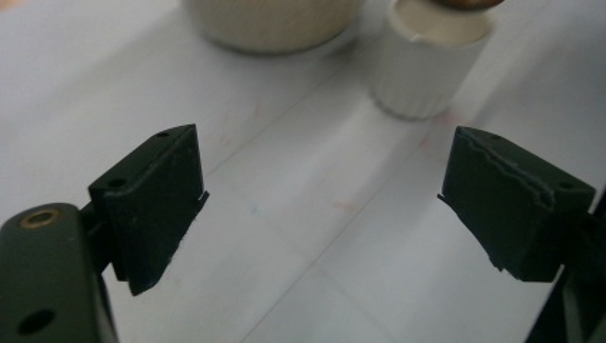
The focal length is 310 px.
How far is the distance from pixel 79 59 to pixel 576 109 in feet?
1.35

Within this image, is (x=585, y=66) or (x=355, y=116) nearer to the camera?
(x=355, y=116)

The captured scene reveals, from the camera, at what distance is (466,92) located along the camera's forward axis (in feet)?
0.81

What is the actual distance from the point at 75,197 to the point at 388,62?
225 millimetres

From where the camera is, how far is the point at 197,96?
24.8cm

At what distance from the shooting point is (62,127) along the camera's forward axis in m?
0.23

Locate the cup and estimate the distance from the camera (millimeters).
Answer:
(425, 65), 187 millimeters

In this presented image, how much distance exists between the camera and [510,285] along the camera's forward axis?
0.18 metres

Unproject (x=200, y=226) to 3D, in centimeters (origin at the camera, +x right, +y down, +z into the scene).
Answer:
(-6.4, 3.4, 19.4)

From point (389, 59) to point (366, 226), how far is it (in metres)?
0.11

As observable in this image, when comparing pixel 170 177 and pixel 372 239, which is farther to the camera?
pixel 372 239

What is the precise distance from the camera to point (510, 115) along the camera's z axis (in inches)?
9.30

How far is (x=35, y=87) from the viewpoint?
0.25m

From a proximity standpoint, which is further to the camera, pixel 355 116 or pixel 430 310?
pixel 355 116

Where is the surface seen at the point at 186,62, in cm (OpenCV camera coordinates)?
(-10.1, -9.5, 26.7)

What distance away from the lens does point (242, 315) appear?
169 mm

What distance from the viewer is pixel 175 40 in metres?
0.28
